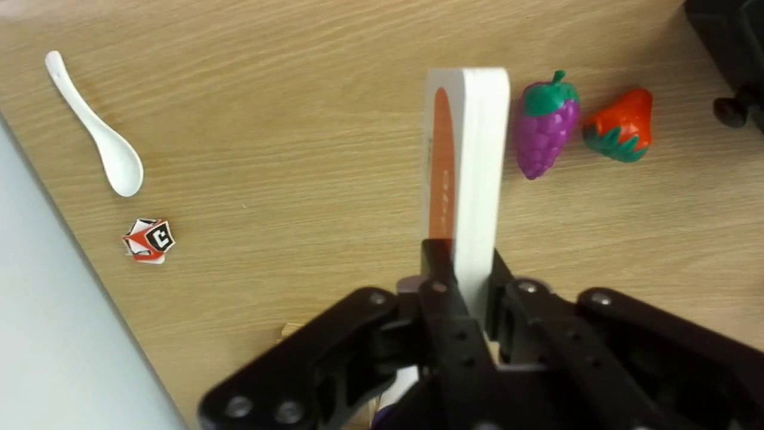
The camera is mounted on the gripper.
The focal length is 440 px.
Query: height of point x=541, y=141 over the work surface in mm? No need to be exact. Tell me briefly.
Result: Its height is 44 mm.
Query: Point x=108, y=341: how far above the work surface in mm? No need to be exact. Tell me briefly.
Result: It's 16 mm up.
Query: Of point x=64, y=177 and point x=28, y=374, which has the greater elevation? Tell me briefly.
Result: It's point x=28, y=374.
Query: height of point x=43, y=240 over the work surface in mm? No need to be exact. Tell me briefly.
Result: It's 19 mm up.
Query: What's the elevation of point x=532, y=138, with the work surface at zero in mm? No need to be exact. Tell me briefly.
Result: It's 43 mm up.
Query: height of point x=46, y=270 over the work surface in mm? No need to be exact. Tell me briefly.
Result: It's 33 mm up.
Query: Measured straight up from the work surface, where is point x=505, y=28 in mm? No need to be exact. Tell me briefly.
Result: Its height is 0 mm.
